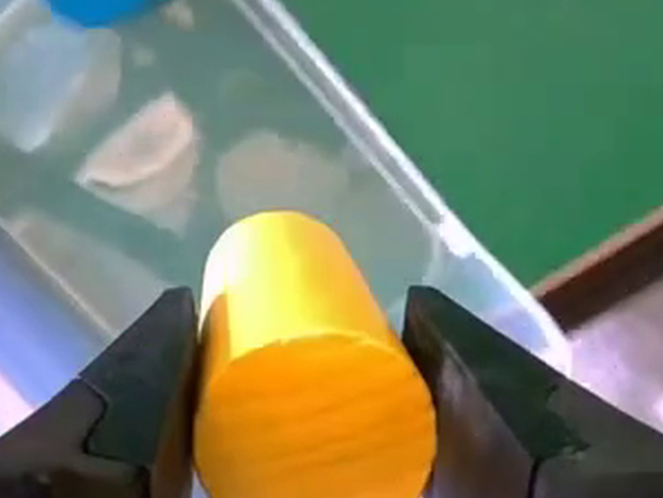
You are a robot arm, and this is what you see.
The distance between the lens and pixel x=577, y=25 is 25 cm.
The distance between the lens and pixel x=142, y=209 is 25 cm.
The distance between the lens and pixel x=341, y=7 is 24 cm.
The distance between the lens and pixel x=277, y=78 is 24 cm.
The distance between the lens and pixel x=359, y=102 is 25 cm.
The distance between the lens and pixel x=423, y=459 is 9 cm.
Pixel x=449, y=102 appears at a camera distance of 25 cm.
